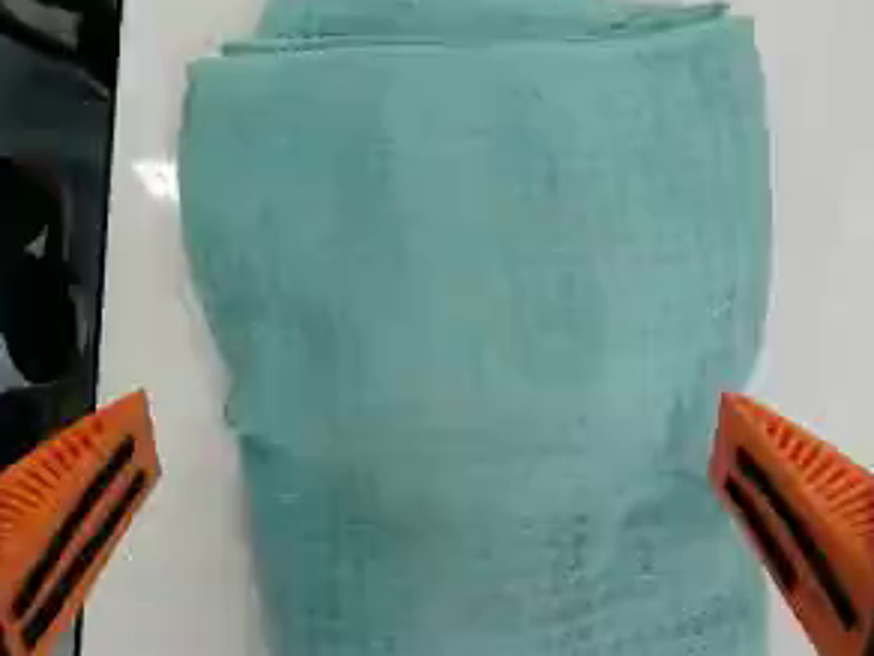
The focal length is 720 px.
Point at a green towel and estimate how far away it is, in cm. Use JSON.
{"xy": [477, 196], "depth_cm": 22.7}
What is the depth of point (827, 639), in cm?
13.1
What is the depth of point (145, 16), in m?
0.244
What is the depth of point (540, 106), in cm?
23.2
